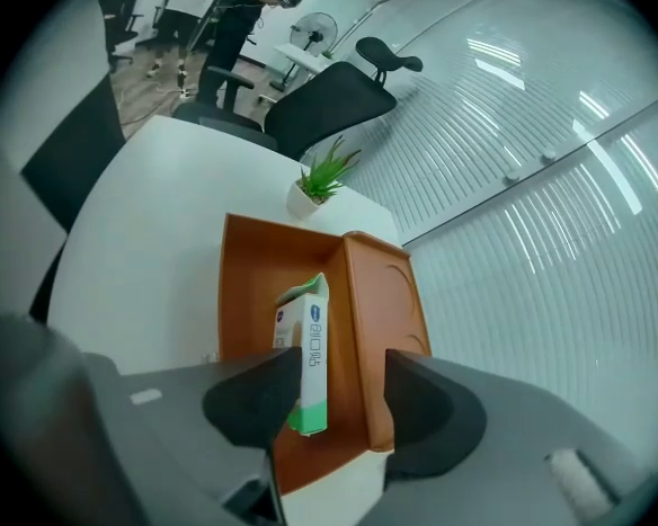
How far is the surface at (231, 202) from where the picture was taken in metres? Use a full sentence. The depth at the surface at (231, 202) is 0.253 m.
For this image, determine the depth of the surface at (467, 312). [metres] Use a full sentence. Seen from the camera, the surface at (467, 312) lies at a depth of 0.301 m.
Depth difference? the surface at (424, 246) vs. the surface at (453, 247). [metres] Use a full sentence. The front-to-back separation from the surface at (453, 247) back to the surface at (424, 246) is 0.072 m.
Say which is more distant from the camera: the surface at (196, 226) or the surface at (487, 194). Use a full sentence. Of the pair the surface at (196, 226) and the surface at (487, 194), the one farther out is the surface at (487, 194).
